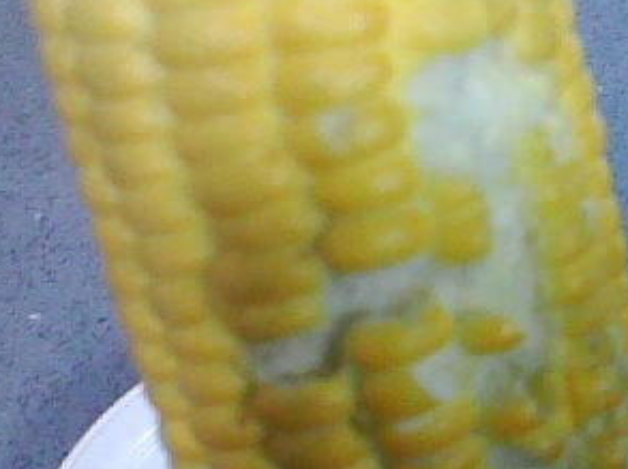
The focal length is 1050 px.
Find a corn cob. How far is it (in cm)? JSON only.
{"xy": [305, 18], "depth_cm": 7.4}
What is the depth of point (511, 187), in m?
0.082
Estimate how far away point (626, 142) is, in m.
0.517
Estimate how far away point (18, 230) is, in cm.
47.7
